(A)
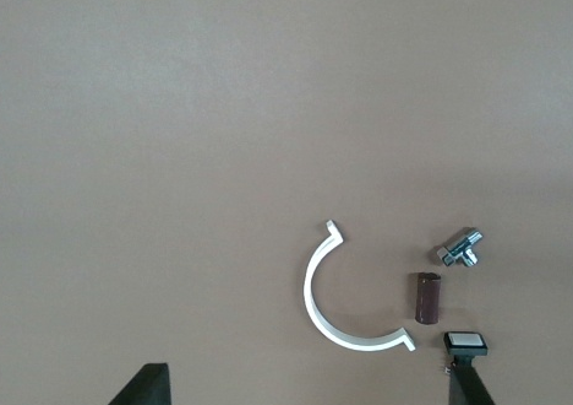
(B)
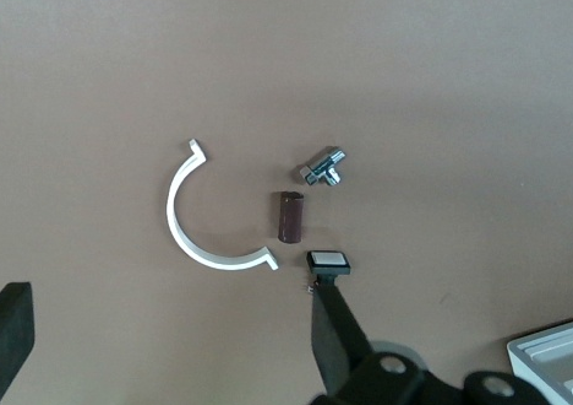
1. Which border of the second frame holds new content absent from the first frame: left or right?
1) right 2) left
1
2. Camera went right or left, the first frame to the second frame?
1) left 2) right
2
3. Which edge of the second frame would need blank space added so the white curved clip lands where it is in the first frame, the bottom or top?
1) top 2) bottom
1
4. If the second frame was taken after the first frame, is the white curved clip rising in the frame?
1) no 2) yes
2
